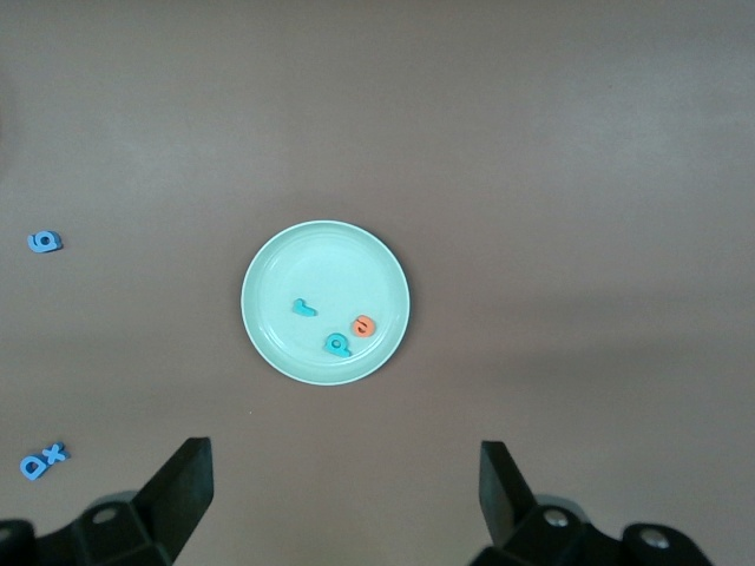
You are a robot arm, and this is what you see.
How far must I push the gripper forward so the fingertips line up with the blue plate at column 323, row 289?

39.7 centimetres

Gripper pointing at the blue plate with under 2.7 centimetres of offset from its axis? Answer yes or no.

no

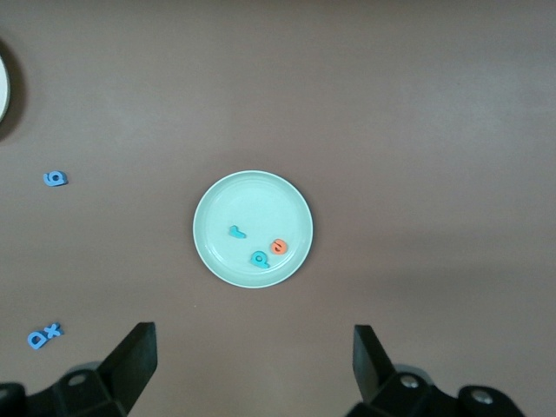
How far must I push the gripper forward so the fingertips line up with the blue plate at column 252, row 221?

41.5 centimetres

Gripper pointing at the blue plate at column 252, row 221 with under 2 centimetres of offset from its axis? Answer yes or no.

no

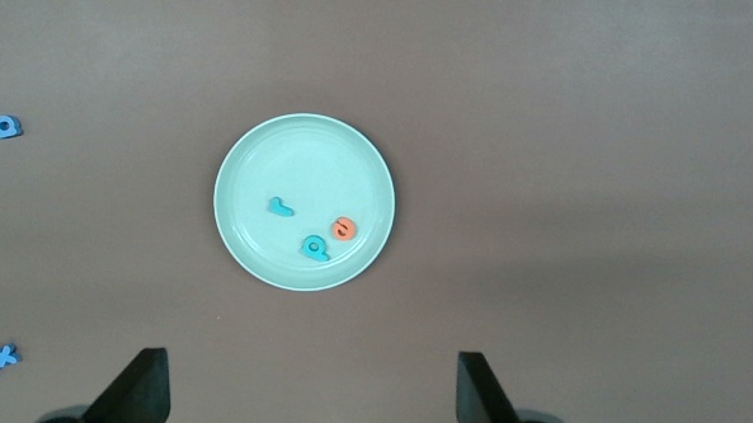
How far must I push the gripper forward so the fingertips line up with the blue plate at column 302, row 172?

39.7 centimetres

